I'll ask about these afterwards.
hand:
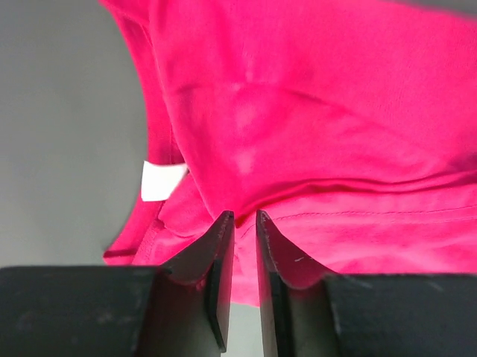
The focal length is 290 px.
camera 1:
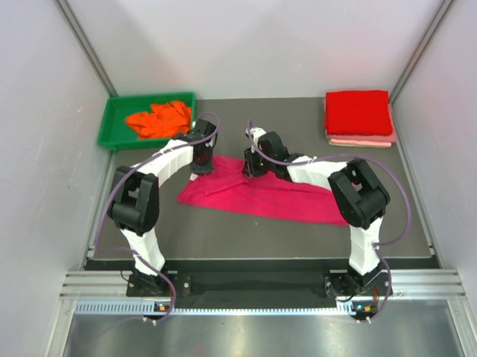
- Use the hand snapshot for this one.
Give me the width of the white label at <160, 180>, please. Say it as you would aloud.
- two centimetres
